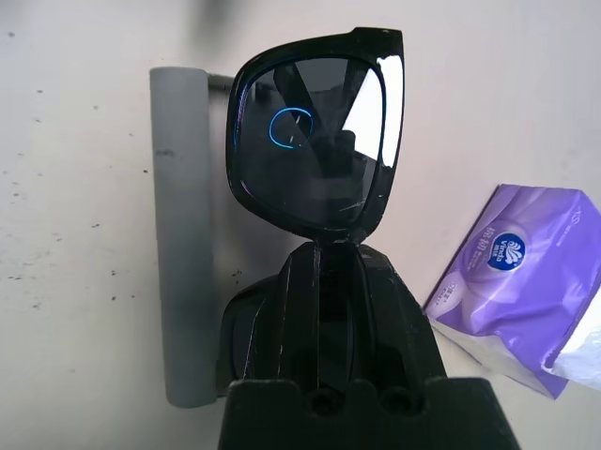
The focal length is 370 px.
**camera to the bridge at (x=319, y=239) distance pls
Measure in m.**
0.119

**Let me know the depth of the spot at (x=345, y=72). Measure in m.**
0.110

**which one closer to camera, the spot at (x=281, y=67) or the spot at (x=573, y=79)?**
spot at (x=281, y=67)

